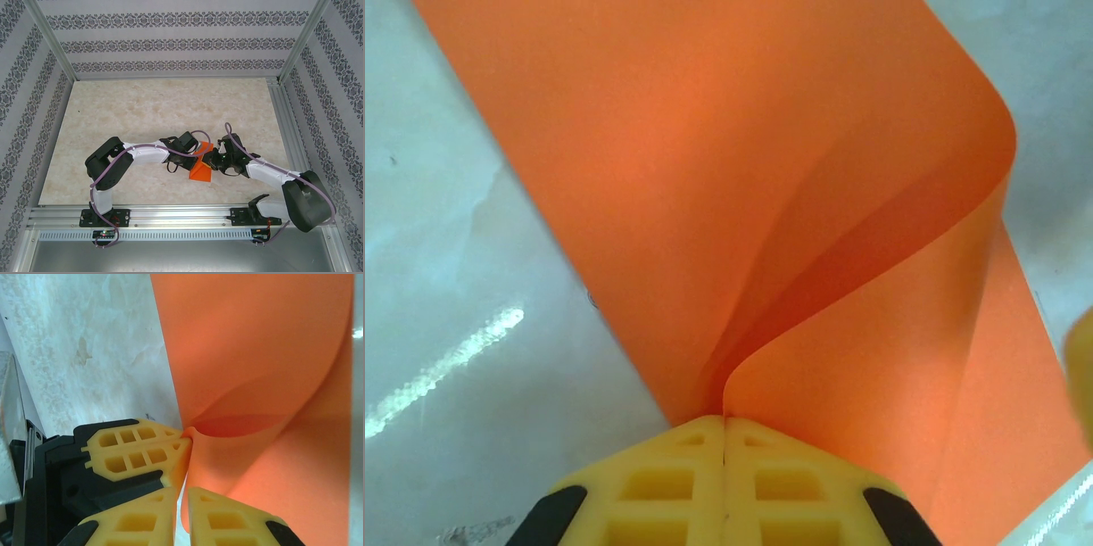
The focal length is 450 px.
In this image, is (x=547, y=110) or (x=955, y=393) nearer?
(x=547, y=110)

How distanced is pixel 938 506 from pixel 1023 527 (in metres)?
0.033

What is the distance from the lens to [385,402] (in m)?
0.079

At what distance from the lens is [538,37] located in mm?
80

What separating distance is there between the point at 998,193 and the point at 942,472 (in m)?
0.070

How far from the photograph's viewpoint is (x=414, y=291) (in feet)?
0.258

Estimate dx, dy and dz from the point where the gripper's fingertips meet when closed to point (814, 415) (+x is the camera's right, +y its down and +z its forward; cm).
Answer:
(2.0, -0.4, 0.4)

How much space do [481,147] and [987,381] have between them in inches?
4.95

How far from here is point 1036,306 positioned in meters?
0.116

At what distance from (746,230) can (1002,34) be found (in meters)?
0.081

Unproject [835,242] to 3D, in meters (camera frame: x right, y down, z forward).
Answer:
(0.025, -0.007, 0.097)

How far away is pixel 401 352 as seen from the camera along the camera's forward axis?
0.259 ft

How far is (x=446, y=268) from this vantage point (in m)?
0.080

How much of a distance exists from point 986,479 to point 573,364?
10.8 cm

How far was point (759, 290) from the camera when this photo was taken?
0.307 ft

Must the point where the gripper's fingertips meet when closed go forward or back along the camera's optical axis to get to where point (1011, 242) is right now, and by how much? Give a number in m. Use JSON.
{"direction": "forward", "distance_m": 0.019}

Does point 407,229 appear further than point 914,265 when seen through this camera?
No

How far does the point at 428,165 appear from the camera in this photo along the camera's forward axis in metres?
0.077

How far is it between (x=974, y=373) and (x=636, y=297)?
3.39 inches

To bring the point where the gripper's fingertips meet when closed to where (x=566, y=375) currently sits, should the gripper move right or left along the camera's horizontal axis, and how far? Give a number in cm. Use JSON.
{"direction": "left", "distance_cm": 3.1}

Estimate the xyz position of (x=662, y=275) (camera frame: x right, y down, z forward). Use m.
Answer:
(-0.012, 0.000, 0.088)

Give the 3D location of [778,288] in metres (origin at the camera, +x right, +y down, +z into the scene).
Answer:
(0.012, 0.002, 0.095)

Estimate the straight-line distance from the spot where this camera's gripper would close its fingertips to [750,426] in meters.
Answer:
0.012

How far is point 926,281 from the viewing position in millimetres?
104

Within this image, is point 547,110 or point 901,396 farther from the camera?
point 901,396
